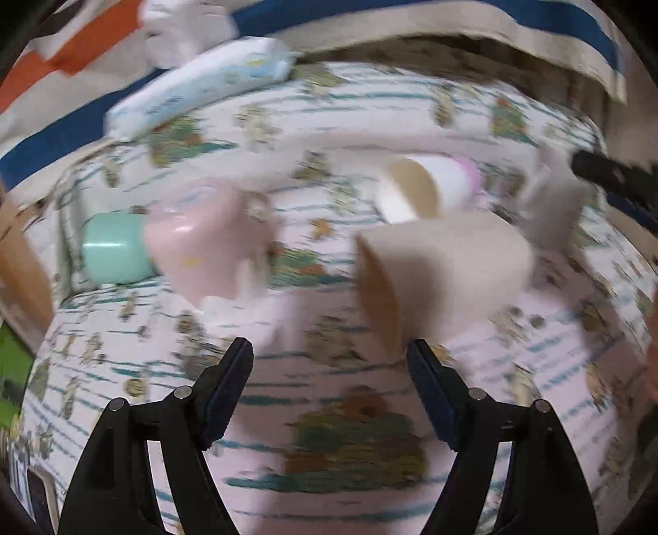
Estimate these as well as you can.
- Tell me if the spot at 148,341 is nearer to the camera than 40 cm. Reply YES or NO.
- YES
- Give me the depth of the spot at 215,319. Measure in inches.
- Close to 7.2 in.
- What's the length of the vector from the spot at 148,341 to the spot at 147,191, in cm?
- About 18.6 cm.
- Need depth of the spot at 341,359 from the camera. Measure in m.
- Looks like 0.156 m.
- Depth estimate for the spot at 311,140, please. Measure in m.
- The camera is 0.225 m from the spot at 311,140.
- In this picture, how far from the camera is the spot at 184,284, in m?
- The depth is 0.152 m.
